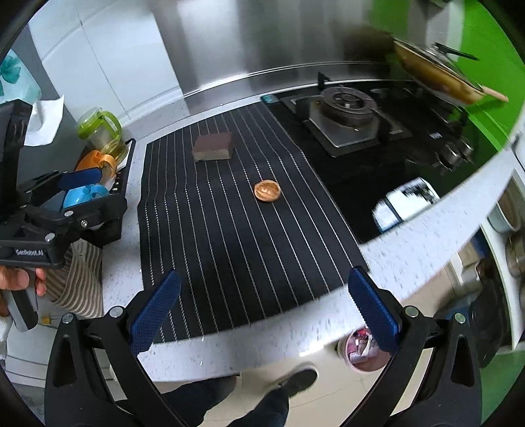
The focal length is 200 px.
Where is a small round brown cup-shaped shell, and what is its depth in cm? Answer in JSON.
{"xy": [266, 190], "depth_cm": 28.2}
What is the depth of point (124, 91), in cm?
32.9
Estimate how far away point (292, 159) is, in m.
0.33
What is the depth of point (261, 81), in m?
0.44
